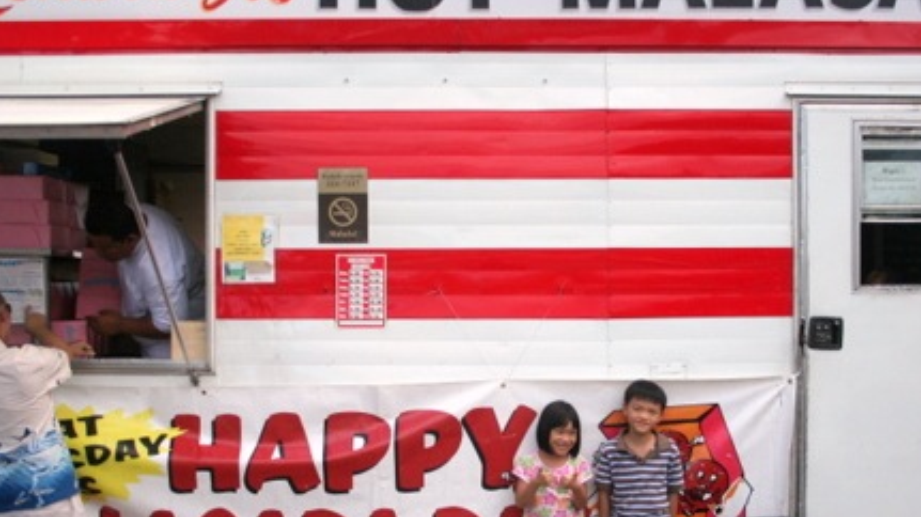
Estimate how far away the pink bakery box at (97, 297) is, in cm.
560.9
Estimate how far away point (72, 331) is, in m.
5.484
